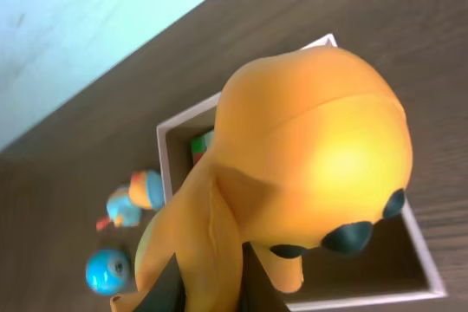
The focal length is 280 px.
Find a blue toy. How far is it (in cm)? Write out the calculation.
Position in the image: (107, 268)
Endpoints: (86, 273), (129, 273)
Apparent span = 129 - 86 = 43 px
Real span ≈ 5.8 cm
Distance from the camera = focal length · real span / apparent span = 280 · 5.8 / 43 = 37.8 cm
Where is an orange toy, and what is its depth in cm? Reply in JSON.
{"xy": [298, 178], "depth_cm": 7.9}
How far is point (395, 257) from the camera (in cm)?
24.2
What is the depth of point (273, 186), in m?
0.082
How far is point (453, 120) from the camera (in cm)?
24.4
